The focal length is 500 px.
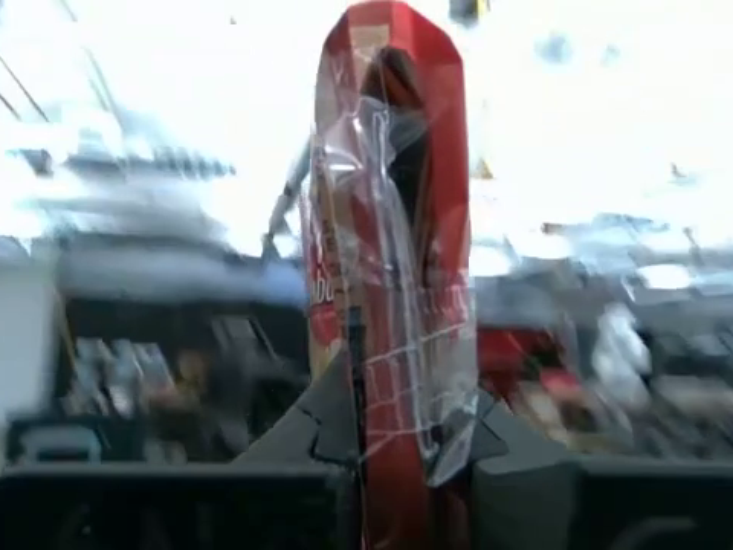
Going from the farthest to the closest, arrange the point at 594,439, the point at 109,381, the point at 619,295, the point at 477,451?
the point at 619,295 → the point at 594,439 → the point at 109,381 → the point at 477,451

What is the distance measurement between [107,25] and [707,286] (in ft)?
14.670

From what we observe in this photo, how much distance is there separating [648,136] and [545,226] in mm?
934

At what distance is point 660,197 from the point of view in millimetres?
3979

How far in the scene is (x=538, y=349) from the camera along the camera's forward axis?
3.966 meters

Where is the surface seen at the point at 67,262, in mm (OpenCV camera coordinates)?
(-2461, -107, 3851)

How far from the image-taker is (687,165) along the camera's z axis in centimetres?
390.2

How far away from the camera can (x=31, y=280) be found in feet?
12.956

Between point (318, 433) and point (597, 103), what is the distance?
3.910m

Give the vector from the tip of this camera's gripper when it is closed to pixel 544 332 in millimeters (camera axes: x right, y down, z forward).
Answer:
(1375, 429, 3862)

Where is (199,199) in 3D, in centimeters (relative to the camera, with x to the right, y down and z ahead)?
(-129.0, -58.1, 370.2)

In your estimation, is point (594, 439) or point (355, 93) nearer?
point (355, 93)

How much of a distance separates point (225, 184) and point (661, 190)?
3333mm

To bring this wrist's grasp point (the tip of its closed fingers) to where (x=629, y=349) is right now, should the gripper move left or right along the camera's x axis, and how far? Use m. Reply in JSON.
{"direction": "right", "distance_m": 1.825}

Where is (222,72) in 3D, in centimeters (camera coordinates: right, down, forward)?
(-94.5, -132.1, 314.9)

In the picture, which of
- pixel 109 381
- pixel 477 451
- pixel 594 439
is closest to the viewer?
pixel 477 451

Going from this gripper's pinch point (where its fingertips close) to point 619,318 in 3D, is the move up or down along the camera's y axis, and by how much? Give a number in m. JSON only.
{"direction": "down", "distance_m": 0.295}

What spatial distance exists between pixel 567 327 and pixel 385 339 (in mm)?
4192

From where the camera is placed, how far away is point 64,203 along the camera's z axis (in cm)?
378.2

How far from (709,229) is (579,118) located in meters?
1.368

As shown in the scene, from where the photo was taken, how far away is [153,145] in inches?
143.39

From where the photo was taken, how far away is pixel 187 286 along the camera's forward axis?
3717mm

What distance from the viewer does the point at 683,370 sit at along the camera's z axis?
3672mm

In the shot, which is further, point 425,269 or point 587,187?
point 587,187

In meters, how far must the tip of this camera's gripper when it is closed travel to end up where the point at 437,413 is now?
0.039

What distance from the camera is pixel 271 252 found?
3702mm
